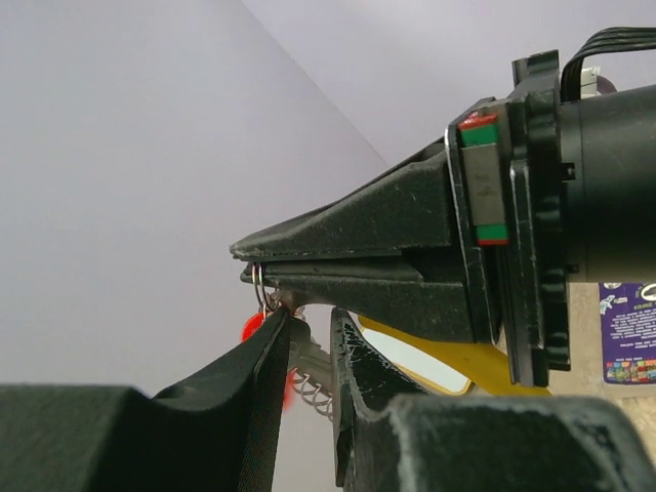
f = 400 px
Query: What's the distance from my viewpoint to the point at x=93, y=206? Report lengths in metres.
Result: Roughly 0.569 m.
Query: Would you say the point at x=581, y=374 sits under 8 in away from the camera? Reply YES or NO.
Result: NO
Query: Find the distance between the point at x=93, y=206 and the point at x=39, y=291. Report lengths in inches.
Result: Best guess: 5.3 in.
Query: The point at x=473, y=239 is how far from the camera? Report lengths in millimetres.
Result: I'd say 95 mm.
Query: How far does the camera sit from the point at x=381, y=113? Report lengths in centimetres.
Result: Close to 76.0 cm.
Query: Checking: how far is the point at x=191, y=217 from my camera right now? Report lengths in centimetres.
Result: 63.7 cm, roughly.
